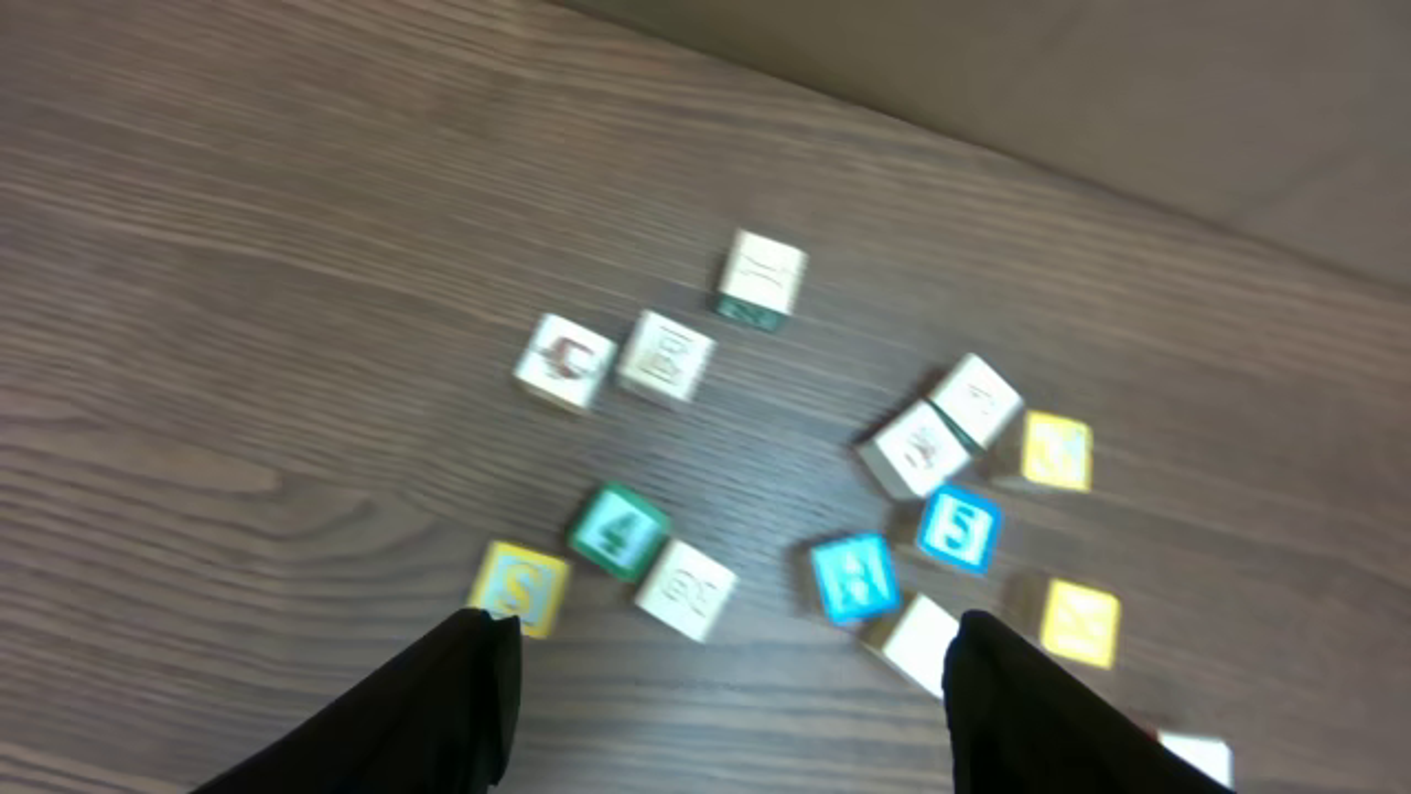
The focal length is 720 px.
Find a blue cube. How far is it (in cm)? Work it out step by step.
Position in the image: (854, 572)
Edges: (845, 540), (865, 616)
Apparent span = √((865 − 845)² + (616 − 540)²) = 79 px
Physical span ≈ 3.2 cm
Depth = focal length × physical span / apparent span = 720 × 3.2 / 79 = 29.2 cm
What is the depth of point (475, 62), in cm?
34.8
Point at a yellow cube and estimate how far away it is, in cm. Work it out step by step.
Position in the image: (1085, 609)
Edges: (1075, 657), (1088, 588)
Apparent span = √((1088 − 1075)² + (657 − 588)²) = 70 px
Physical span ≈ 2.9 cm
Depth = focal length × physical span / apparent span = 720 × 2.9 / 70 = 29.8 cm
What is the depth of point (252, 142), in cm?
32.6
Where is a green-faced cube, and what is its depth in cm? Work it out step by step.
Position in the image: (620, 532)
Edges: (587, 509), (653, 553)
Apparent span = √((653 − 587)² + (553 − 509)²) = 79 px
Physical span ≈ 3.1 cm
Depth = focal length × physical span / apparent span = 720 × 3.1 / 79 = 28.3 cm
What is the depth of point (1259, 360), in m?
0.373
